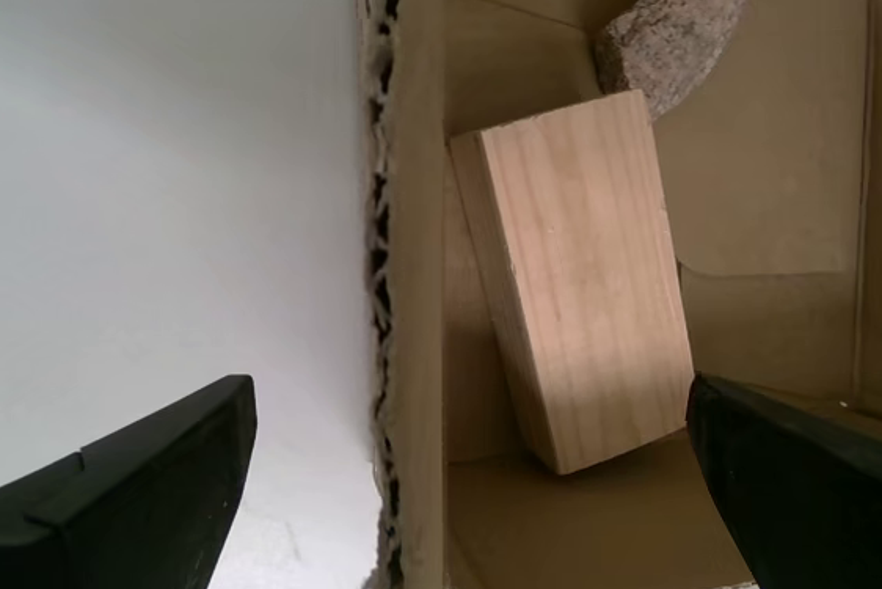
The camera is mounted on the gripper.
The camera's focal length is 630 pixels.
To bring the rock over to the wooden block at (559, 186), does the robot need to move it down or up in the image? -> down
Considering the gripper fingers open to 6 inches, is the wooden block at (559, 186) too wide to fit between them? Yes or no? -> no
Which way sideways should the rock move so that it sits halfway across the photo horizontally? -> left
